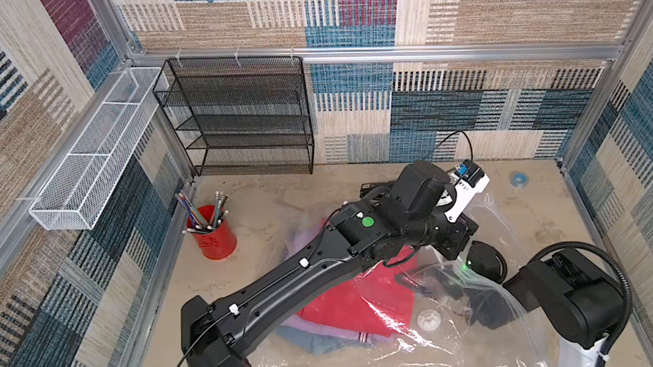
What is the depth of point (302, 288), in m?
0.461
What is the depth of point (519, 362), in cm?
69.8
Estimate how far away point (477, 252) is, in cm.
80.1
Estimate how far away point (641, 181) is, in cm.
93.8
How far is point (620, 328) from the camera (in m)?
0.524
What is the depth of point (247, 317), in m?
0.442
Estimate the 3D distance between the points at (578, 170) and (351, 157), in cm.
70.0
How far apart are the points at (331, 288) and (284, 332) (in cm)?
43.6
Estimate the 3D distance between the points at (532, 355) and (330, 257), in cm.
43.6
